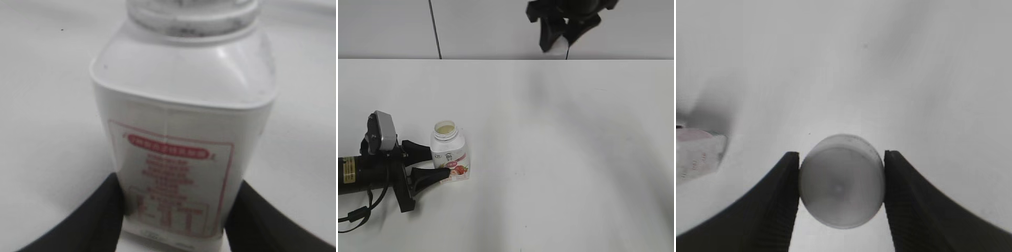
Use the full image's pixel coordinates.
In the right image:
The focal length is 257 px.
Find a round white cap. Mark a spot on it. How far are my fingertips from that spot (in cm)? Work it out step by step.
Where the fingertips would meet: pixel (842, 170), depth ≈ 12.1 cm
Round white cap: pixel (841, 180), depth ≈ 10.4 cm
Forward = object depth − fingertip depth = 10.4 − 12.1 = -1.7 cm
Right of the fingertips ≈ 0.0 cm
Down from the fingertips ≈ 0.0 cm
Distance = √(forward² + right² + down²) = √((-1.7)² + 0.0² + 0.0²) = 1.7 cm
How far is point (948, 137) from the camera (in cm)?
32.1
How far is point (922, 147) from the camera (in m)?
0.323
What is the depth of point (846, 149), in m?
0.103
